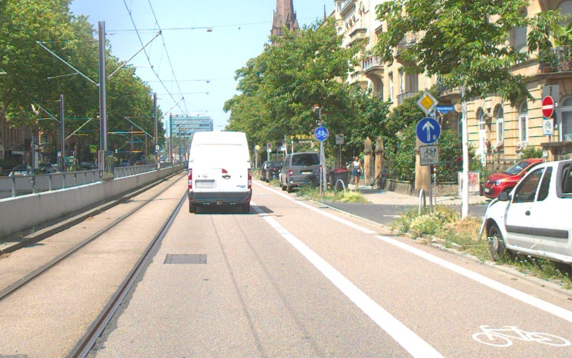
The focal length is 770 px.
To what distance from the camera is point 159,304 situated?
27.4ft

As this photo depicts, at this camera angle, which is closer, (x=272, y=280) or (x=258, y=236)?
(x=272, y=280)

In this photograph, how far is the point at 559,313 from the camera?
8.30m

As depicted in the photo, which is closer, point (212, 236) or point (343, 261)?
point (343, 261)

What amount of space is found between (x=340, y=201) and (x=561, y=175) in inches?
798

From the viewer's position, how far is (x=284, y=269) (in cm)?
1137

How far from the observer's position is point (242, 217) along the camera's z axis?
22164 millimetres

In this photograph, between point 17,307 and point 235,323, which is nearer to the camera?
point 235,323

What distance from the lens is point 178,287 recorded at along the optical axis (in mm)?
9621

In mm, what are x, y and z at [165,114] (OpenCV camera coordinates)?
(-10351, -5272, 65115)

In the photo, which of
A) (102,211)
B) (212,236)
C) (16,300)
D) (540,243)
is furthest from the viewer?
(102,211)

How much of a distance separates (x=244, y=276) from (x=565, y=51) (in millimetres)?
26232

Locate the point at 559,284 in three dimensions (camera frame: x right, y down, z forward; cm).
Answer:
(349, 128, 1010)

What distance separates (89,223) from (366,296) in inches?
495

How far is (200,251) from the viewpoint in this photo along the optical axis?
13455mm

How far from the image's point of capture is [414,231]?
673 inches

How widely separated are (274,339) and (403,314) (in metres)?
1.89

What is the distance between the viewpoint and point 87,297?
8.65 meters

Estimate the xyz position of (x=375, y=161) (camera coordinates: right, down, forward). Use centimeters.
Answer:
(459, -85, 3978)

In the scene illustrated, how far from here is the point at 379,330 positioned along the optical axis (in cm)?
726

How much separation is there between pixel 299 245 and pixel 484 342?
805cm

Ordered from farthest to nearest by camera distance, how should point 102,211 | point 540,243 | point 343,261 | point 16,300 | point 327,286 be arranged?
1. point 102,211
2. point 343,261
3. point 540,243
4. point 327,286
5. point 16,300

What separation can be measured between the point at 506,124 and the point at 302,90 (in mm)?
10471
